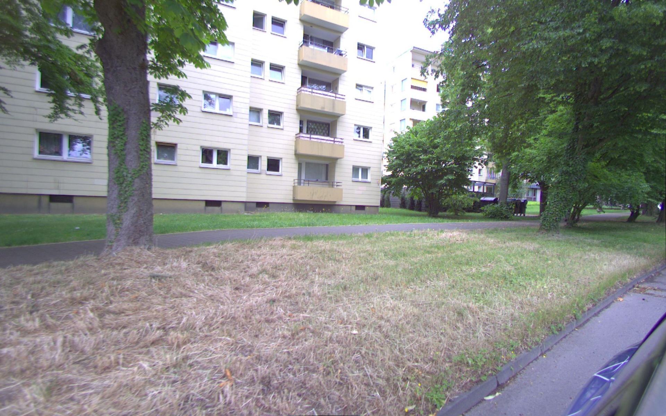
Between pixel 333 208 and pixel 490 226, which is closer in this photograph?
pixel 490 226

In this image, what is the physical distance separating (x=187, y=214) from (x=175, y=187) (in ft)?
6.16

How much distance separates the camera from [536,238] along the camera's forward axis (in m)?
10.2

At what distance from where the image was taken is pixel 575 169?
37.2ft

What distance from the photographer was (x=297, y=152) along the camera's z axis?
2073cm

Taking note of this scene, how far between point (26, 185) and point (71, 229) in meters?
7.14

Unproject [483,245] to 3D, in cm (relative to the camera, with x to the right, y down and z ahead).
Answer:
(365, 95, 813)

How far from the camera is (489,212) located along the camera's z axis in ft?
77.9

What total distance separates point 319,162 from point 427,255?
1653 centimetres

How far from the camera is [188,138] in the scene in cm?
1661

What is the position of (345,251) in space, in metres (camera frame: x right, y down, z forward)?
(0.32, 0.86, 6.44)

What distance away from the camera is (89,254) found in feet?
17.9

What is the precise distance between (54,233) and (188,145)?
27.8 feet

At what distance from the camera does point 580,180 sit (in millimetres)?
13547

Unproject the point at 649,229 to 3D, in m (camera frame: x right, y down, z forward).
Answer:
(15.59, 1.18, 16.73)

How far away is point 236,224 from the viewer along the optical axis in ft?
38.8

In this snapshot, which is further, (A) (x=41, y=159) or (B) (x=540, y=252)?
(A) (x=41, y=159)

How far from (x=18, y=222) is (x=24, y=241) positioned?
460cm

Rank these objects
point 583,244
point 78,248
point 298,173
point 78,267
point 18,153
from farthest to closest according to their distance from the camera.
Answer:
point 298,173
point 18,153
point 583,244
point 78,248
point 78,267

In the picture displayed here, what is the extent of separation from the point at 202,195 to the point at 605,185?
17439 mm

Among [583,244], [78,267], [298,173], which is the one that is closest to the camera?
[78,267]

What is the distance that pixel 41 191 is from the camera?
1407cm

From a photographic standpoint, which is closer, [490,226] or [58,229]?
[58,229]
